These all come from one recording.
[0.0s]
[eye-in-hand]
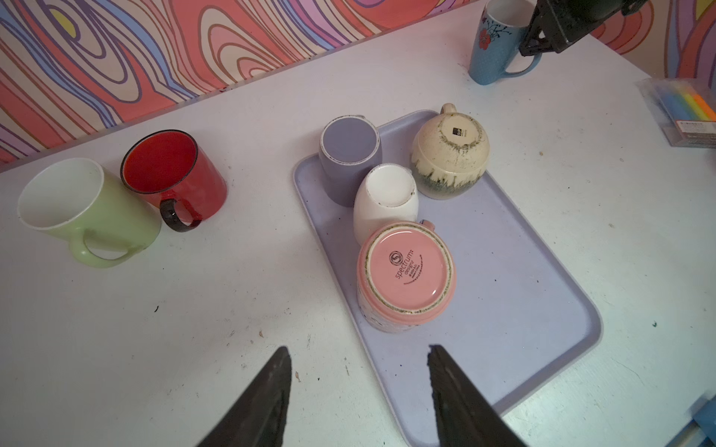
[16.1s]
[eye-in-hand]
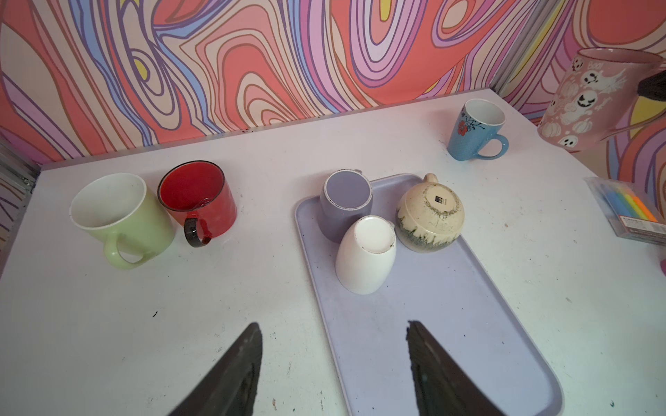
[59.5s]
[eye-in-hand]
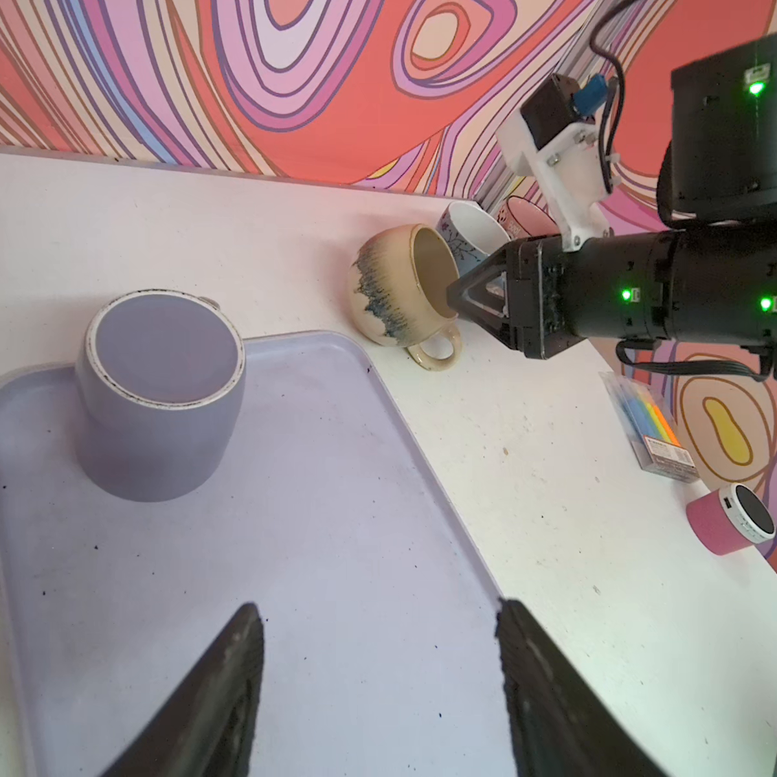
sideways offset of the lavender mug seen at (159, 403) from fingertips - Left by 10 centimetres
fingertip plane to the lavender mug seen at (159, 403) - 12 centimetres
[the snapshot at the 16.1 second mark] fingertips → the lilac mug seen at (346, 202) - 25 centimetres
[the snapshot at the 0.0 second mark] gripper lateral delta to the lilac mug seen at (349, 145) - Left by 1 centimetre
